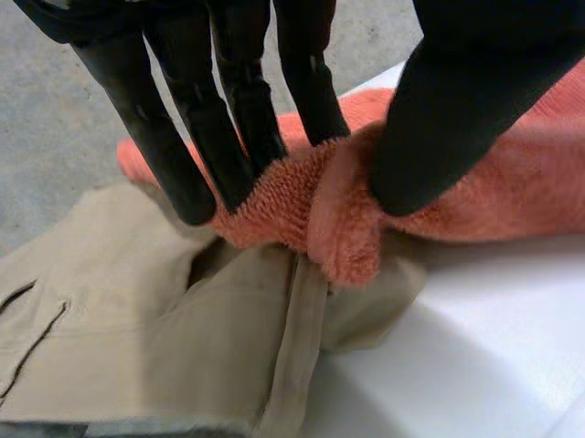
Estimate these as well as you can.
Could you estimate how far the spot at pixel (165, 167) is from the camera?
approximately 11.5 cm
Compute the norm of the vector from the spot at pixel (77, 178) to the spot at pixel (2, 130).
approximately 9.9 cm
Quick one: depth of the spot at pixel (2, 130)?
approximately 44.9 cm
